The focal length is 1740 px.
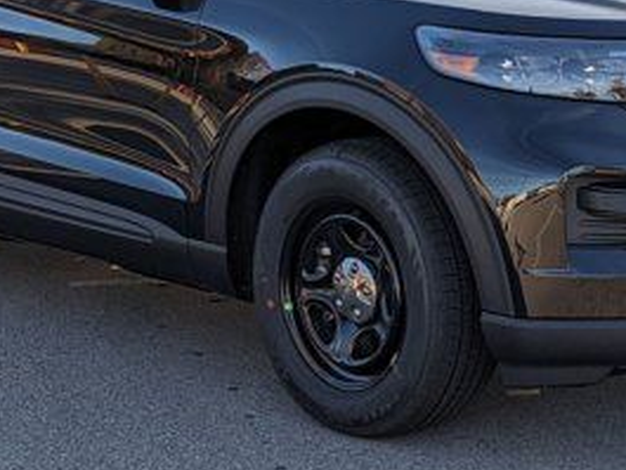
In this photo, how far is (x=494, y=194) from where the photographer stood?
168 inches

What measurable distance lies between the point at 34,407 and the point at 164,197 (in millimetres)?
719

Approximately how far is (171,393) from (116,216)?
563 millimetres

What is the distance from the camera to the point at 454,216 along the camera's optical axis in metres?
4.38

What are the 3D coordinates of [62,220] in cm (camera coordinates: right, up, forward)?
(-79, 5, 554)

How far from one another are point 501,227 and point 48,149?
1.84m

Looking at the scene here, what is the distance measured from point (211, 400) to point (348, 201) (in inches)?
34.7

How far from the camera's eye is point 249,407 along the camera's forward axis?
511cm

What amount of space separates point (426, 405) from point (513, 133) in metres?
0.79

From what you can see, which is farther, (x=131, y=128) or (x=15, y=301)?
(x=15, y=301)

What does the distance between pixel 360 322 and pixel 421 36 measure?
814 millimetres

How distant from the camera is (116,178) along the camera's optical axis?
17.4 feet

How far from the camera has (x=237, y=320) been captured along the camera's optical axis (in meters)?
6.10

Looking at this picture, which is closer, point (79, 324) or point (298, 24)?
point (298, 24)

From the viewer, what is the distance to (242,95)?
4852mm

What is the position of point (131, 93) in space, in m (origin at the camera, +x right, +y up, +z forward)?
(-0.54, 0.42, 5.22)

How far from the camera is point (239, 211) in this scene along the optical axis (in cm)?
503

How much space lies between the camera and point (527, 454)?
469 cm

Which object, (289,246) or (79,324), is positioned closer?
(289,246)

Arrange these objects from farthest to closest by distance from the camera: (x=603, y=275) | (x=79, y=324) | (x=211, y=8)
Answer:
(x=79, y=324), (x=211, y=8), (x=603, y=275)

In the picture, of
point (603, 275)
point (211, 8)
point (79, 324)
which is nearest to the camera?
point (603, 275)

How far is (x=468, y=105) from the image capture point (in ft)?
14.1

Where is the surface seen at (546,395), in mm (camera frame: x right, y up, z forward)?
(691, -474, 5183)
